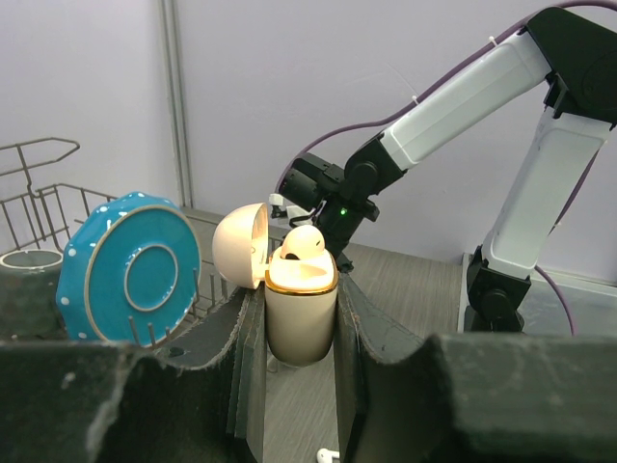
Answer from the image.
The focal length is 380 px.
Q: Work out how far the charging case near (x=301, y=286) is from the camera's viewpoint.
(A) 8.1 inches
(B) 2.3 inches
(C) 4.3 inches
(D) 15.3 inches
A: C
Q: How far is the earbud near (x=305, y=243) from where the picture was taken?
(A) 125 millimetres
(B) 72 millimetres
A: A
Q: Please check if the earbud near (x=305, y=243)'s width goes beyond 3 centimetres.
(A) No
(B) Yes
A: A
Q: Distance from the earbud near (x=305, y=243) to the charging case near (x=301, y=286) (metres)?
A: 0.021 metres
